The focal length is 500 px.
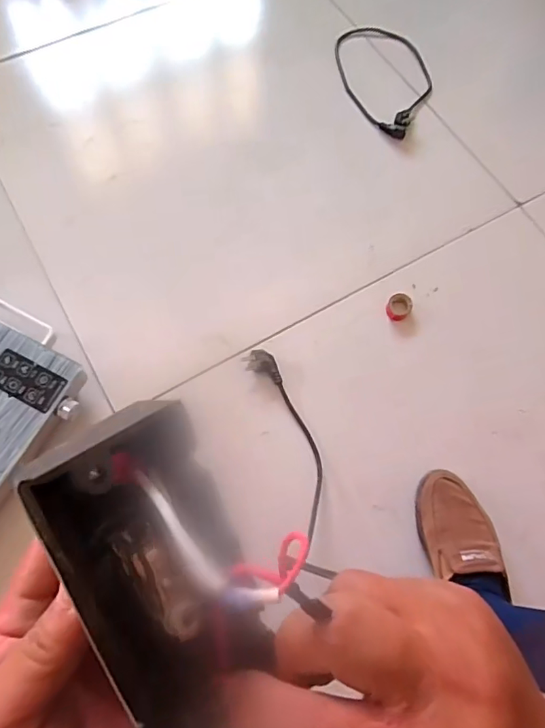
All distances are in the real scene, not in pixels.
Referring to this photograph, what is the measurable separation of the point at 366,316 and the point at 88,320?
0.442 m

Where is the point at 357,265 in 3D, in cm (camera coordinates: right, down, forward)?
(14.2, -16.5, 83.2)

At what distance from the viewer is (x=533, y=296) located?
804mm

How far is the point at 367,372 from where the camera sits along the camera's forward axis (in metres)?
0.777

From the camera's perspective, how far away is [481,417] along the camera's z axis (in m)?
0.755

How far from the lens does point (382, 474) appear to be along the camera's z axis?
2.366 ft

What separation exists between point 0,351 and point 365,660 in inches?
27.44

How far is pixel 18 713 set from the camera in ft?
0.572

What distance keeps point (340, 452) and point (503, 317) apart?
341 millimetres

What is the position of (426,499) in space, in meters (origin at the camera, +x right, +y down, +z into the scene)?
(0.212, 0.187, 0.687)

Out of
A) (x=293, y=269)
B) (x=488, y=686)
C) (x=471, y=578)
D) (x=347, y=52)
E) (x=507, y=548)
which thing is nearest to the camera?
(x=488, y=686)

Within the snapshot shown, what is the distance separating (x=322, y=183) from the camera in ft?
3.001

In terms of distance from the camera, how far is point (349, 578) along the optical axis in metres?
0.190

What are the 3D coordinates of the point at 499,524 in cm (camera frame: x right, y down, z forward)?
(32.9, 23.2, 72.6)

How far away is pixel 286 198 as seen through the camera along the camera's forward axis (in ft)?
2.932

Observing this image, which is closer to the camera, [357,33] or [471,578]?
[471,578]

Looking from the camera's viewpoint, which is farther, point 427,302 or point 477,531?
point 427,302

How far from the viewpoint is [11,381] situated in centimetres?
69.1

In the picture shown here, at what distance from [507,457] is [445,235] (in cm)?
38.8

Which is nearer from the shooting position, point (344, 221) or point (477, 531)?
point (477, 531)

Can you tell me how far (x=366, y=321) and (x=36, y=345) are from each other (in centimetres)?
49.8

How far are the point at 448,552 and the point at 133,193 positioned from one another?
84.4cm

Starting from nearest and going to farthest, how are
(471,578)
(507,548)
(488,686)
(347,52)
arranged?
(488,686)
(471,578)
(507,548)
(347,52)
